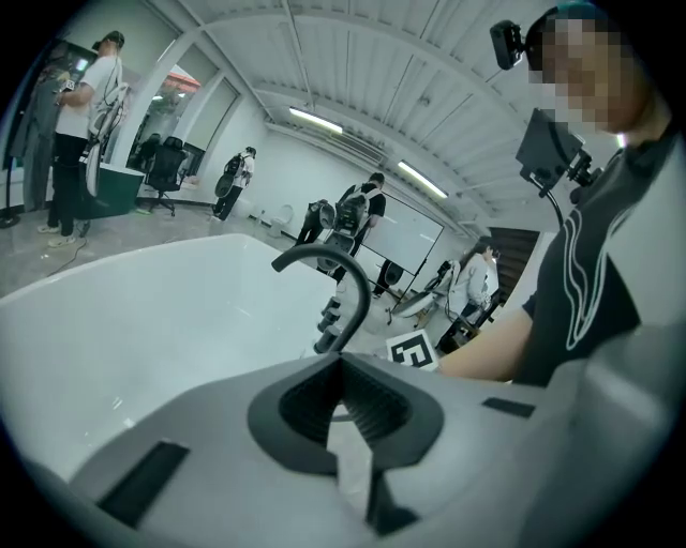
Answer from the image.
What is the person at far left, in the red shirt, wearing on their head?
The shirt is white; they're wearing a dark cap.
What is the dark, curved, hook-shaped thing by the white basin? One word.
Faucet
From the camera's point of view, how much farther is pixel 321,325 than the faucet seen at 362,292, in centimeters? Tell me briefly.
Pixel 321,325 sits 22.8 centimetres further back.
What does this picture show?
A fisheye view from a gripper beside a white tub, with several people wearing gear in a large room with a white ceiling.
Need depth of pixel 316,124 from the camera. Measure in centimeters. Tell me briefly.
Approximately 285.3 centimetres.
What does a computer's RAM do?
Temporarily holds data in use
